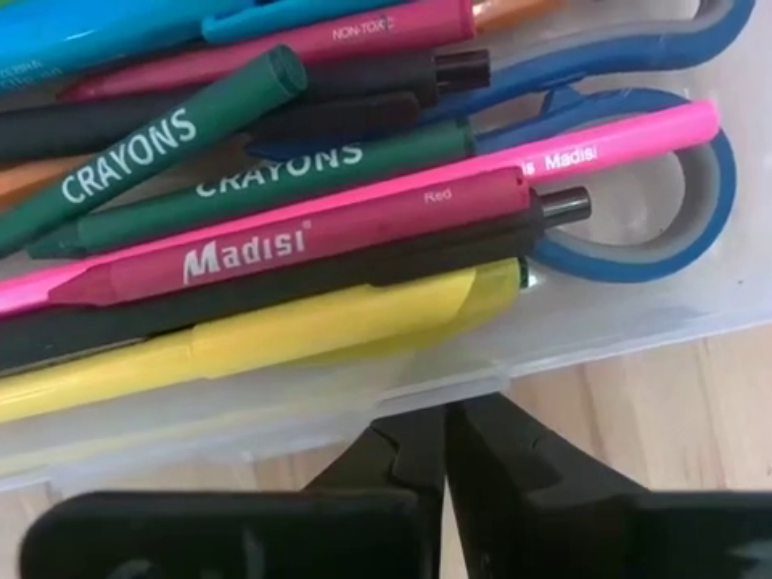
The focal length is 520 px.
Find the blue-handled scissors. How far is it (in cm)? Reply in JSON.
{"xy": [666, 45], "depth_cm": 9.2}
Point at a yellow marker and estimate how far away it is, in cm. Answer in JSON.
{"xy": [365, 314], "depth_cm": 8.3}
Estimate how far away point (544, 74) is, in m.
0.092
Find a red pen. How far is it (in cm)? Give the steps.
Position in the image: (433, 208)
Edges: (51, 296), (526, 187)
Apparent size = √((526 - 51)² + (296 - 187)²) = 487 px
Actual size ≈ 8.1 cm
Depth = focal length × actual size / apparent size = 520 × 8.1 / 487 = 8.6 cm
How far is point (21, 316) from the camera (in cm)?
9.0
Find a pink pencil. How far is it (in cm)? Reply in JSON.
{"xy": [608, 145], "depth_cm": 8.5}
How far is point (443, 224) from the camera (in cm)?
8.2
